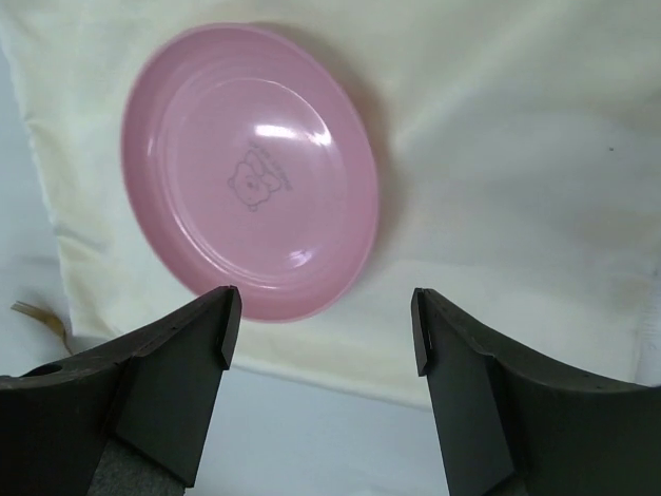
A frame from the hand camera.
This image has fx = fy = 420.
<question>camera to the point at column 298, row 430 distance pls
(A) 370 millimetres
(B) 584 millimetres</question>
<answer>A</answer>
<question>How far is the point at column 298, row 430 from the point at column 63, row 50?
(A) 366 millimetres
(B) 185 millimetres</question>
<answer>A</answer>
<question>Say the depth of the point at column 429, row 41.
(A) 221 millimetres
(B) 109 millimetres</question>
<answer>A</answer>
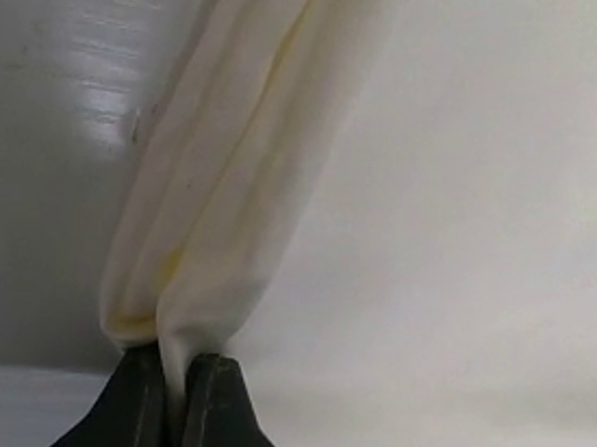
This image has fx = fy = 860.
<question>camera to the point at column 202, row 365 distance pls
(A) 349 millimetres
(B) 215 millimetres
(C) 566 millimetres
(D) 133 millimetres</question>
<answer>D</answer>
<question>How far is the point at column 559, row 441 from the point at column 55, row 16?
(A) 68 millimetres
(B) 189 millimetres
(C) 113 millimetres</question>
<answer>B</answer>
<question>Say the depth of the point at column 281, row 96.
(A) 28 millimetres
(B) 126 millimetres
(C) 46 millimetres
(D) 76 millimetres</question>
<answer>B</answer>
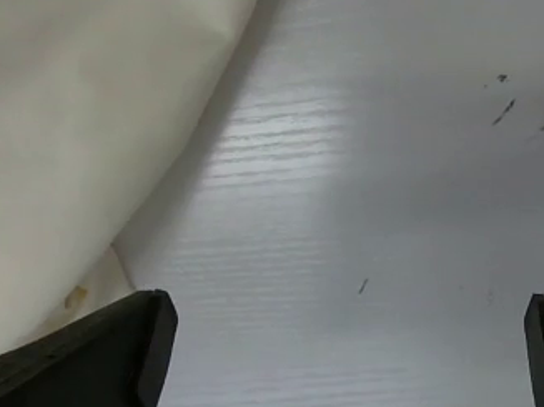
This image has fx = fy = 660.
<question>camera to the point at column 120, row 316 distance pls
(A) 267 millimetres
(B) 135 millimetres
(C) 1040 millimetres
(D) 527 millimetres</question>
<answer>B</answer>
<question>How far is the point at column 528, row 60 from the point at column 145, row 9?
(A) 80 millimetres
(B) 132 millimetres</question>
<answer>B</answer>
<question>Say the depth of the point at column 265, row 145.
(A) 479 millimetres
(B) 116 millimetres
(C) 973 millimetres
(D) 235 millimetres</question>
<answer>D</answer>
